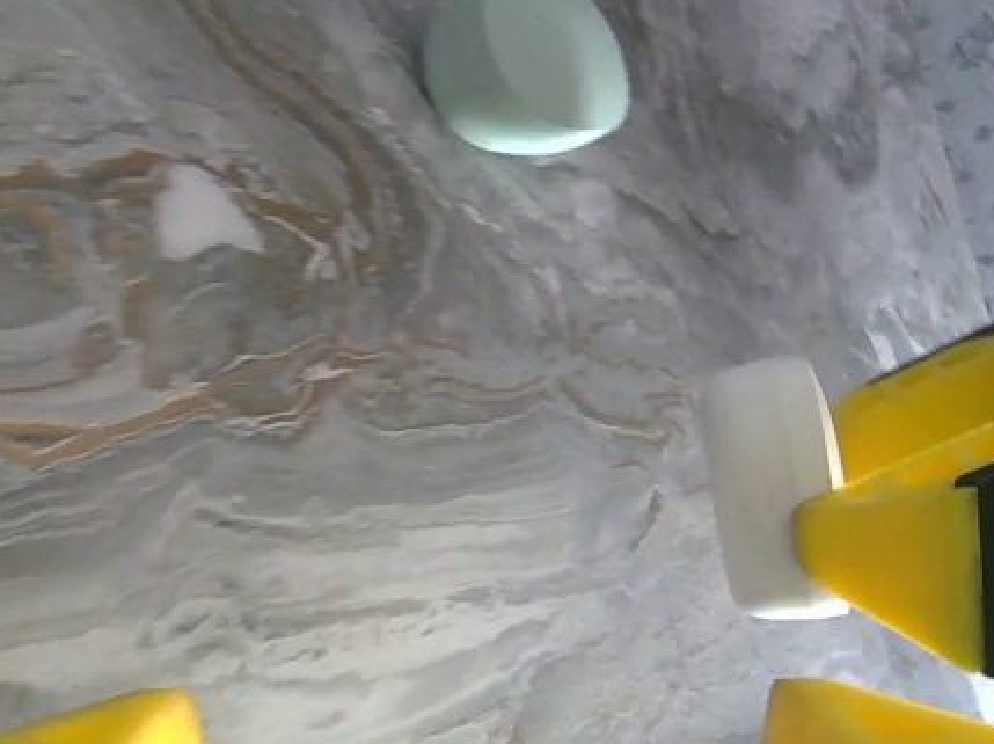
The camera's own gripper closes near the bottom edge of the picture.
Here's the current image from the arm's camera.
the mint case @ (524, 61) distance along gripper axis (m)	0.151
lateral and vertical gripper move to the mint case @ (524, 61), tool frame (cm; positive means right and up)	(+1.0, +5.1)
